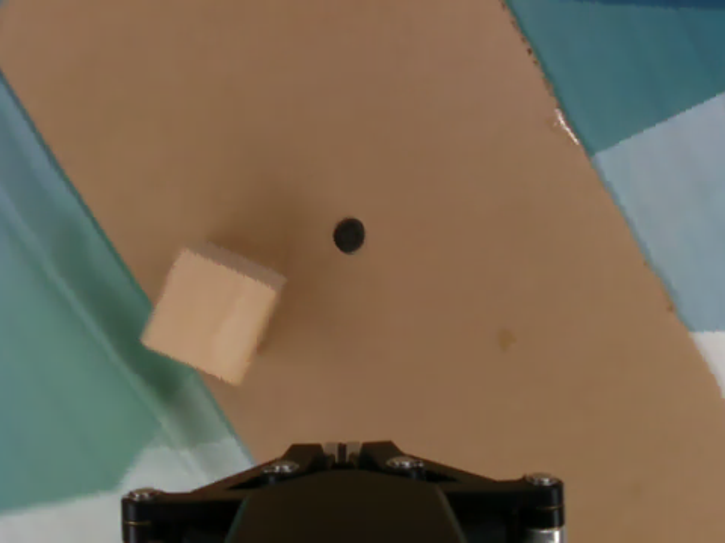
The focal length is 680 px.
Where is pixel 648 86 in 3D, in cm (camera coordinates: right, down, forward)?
(17.8, -11.5, 43.2)

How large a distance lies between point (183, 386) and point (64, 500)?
0.367 ft

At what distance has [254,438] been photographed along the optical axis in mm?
406

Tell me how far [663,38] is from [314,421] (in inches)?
12.52

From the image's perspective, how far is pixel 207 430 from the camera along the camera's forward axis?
1.447ft

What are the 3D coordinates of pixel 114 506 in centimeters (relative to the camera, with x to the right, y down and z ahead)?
(-16.4, 15.5, 44.7)

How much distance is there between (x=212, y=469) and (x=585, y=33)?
364 millimetres

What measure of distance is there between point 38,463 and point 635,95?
0.449 metres

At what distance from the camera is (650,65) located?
43.1cm

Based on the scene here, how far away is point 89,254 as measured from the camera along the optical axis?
427 mm

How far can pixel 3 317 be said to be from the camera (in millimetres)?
430

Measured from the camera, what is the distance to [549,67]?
42.7 cm

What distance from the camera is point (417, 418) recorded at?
402 millimetres

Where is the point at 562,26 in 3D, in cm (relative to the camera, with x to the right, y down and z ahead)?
(12.3, -15.1, 42.6)

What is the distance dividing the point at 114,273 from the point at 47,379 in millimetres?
83

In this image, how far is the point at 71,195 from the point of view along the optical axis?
1.384 feet

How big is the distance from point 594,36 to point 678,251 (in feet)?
0.475

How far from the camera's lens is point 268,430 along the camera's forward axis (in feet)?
1.334
